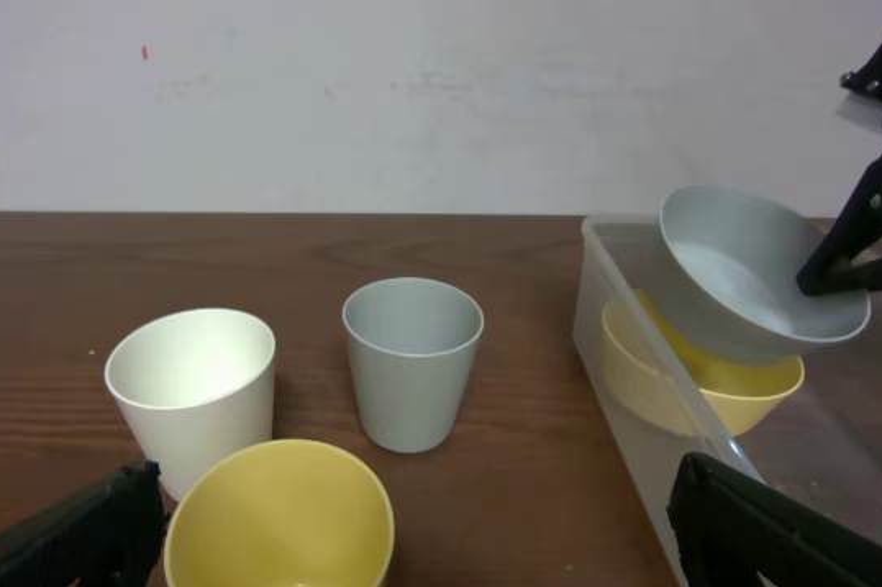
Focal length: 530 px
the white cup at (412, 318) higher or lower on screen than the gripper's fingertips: Higher.
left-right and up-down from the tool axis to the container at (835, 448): 0.268 m to the right; 0.158 m down.
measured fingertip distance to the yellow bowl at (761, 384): 0.310 m.
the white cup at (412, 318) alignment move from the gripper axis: 0.003 m to the right; 0.085 m down.
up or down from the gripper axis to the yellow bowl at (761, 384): Down.
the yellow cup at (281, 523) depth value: 0.227 m.
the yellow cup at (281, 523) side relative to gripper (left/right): Left.
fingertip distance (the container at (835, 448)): 0.362 m.
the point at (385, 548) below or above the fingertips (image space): Below.
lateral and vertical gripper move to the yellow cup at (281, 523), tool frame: 0.053 m to the left; 0.115 m down.
